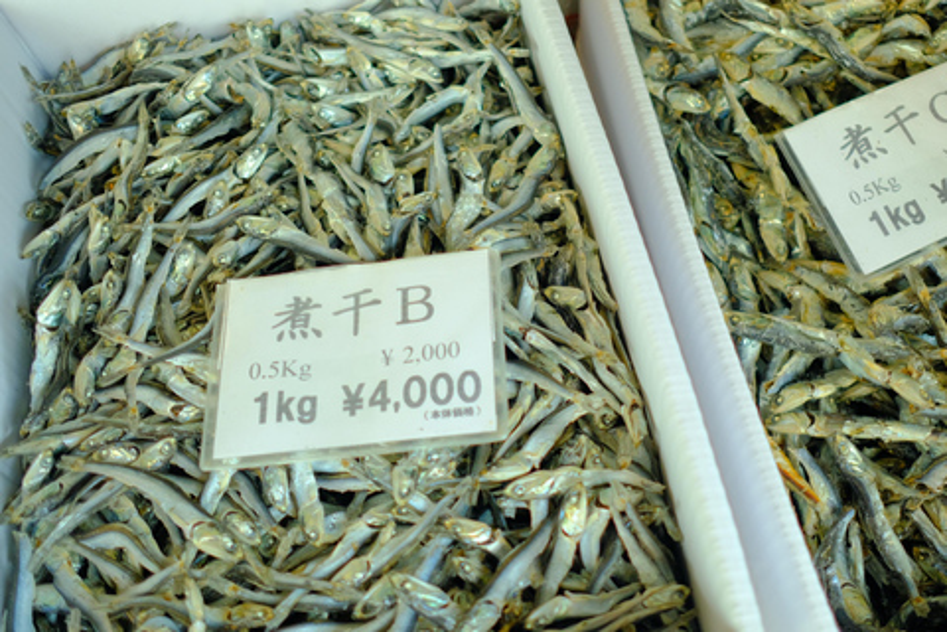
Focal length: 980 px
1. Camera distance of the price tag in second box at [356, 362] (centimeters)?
49.3 centimetres, roughly.
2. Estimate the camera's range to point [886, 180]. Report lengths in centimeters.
The depth is 54.7 centimetres.
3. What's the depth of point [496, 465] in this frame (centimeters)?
Estimated at 49.0 centimetres.
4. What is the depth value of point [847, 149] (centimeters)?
I'd say 56.0 centimetres.
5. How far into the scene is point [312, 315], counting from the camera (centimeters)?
Depth: 50.7 centimetres.
